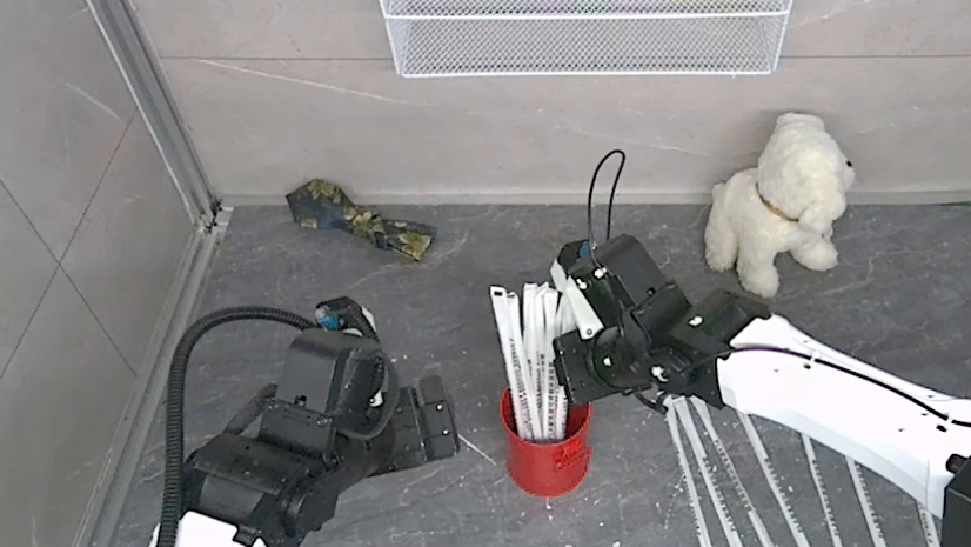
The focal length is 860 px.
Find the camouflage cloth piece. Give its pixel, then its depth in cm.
(322, 202), 117.9 cm
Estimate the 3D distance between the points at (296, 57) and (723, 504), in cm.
74.9
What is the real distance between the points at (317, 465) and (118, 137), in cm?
72.3
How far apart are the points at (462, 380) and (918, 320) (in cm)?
58.8
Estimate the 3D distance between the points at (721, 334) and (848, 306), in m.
0.55
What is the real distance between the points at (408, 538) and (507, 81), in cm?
57.5
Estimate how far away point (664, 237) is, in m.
1.19
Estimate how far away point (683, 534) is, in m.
0.92
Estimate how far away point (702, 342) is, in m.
0.63
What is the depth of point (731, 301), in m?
0.66
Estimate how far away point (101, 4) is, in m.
0.99
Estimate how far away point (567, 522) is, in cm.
92.7
